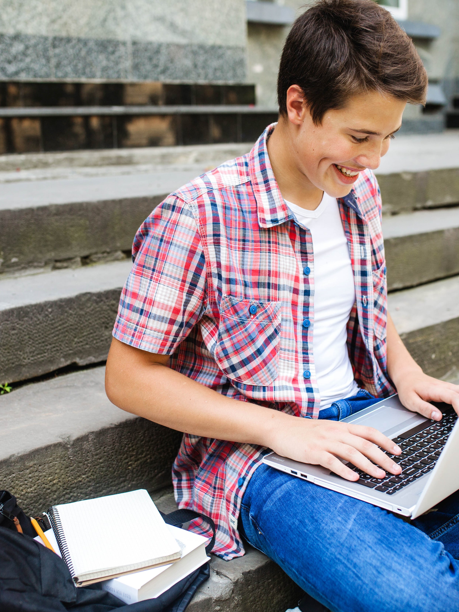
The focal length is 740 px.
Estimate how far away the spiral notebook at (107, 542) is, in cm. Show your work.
Edge pixels: (58, 548), (163, 520)
Physical span ≈ 21.6 cm
Span in pixels = √((163 - 58)² + (548 - 520)²) = 109 px
Distance = focal length · physical span / span in pixels = 740 · 21.6 / 109 = 146.6 cm
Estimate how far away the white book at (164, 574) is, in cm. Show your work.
Edge pixels: (122, 600), (196, 534)
Physical span ≈ 19.2 cm
Span in pixels = √((196 - 122)² + (600 - 534)²) = 99 px
Distance = focal length · physical span / span in pixels = 740 · 19.2 / 99 = 143.5 cm
